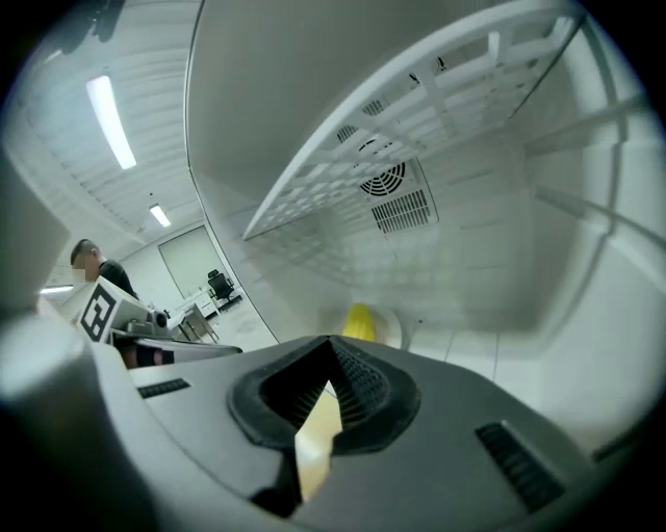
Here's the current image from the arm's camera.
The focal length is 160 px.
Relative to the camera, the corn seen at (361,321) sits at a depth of 24.6 cm.
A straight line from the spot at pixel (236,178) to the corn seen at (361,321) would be 33.5 cm long.
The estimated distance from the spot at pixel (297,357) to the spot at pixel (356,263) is 27.9 cm.
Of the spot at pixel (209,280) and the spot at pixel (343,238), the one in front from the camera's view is the spot at pixel (343,238).
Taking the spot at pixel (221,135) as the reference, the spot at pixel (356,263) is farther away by 17.6 cm.
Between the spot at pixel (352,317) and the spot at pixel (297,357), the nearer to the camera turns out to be the spot at pixel (297,357).
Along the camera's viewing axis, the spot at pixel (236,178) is 24.0 cm out.
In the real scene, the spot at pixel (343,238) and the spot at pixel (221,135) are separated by 28.2 cm, point to point.
